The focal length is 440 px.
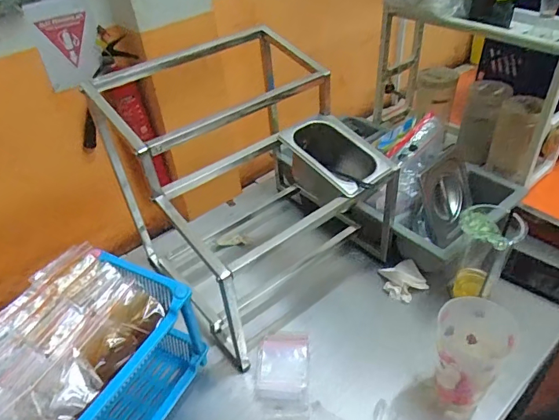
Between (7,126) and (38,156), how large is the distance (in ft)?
0.543

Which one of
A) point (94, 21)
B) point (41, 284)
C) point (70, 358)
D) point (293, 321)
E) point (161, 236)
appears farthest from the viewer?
point (94, 21)

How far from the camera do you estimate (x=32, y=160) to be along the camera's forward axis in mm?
1793

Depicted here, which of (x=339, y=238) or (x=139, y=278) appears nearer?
(x=139, y=278)

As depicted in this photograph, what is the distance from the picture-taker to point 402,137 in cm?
88.4

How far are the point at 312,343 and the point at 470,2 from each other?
2.378 ft

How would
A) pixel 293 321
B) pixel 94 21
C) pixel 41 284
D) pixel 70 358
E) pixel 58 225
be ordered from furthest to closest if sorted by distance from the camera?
1. pixel 58 225
2. pixel 94 21
3. pixel 293 321
4. pixel 41 284
5. pixel 70 358

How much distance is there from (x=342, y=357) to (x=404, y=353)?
11.3 centimetres

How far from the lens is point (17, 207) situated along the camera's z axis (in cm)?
187.7

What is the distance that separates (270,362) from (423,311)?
300 millimetres

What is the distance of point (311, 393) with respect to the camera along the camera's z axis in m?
0.688

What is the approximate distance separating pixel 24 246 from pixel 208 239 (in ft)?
4.692

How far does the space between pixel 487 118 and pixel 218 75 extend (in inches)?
33.44

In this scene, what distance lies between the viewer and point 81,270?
65.9 centimetres

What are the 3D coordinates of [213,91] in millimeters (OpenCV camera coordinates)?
(-238, -425, 1579)

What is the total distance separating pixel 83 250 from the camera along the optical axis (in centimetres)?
66.7

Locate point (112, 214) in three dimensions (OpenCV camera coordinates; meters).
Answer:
(-0.768, 0.023, 2.013)

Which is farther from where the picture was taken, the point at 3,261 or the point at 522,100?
the point at 3,261

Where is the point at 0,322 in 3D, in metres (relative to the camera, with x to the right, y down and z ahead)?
(-0.375, 0.152, 0.589)

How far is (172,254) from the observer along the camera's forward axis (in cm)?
87.3

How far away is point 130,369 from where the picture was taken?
558 mm

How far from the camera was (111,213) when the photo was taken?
6.593 feet
